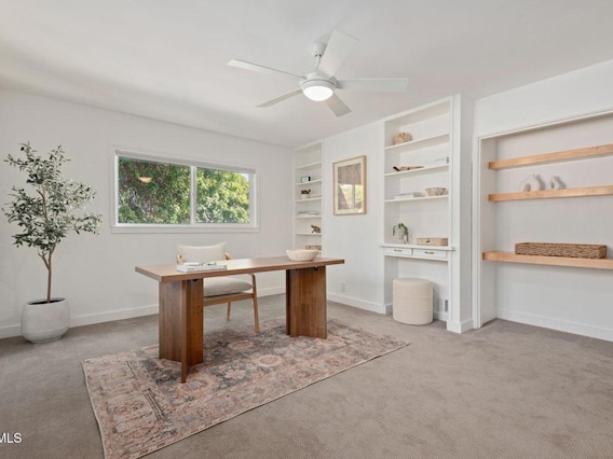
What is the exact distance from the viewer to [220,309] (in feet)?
14.3

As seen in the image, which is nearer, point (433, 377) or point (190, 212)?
point (433, 377)

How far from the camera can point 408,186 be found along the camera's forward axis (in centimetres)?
425

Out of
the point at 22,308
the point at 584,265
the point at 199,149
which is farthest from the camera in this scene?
the point at 199,149

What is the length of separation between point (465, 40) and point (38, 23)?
9.75 feet

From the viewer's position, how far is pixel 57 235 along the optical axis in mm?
3184

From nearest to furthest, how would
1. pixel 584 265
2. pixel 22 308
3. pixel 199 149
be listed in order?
pixel 584 265
pixel 22 308
pixel 199 149

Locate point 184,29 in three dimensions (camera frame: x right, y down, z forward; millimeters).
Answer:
(-846, -1390, 2332)

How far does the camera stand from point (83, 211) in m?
3.78

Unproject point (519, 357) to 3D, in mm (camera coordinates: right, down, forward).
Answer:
(1764, 1057, 2656)

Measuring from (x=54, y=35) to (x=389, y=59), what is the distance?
248cm

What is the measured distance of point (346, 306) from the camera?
455 centimetres

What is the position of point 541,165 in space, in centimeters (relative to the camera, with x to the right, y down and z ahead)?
(246, -67, 336)

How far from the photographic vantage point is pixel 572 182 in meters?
3.15

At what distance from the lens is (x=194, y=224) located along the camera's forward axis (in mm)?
4694

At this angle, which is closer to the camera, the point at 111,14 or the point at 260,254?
the point at 111,14

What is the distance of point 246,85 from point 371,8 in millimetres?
1508

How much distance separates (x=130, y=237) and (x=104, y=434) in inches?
110

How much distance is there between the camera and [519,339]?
10.0 ft

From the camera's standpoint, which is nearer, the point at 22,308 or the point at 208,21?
the point at 208,21

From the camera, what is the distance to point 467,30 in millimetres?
2253

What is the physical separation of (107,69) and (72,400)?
261 cm

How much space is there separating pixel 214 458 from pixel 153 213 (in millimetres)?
3476
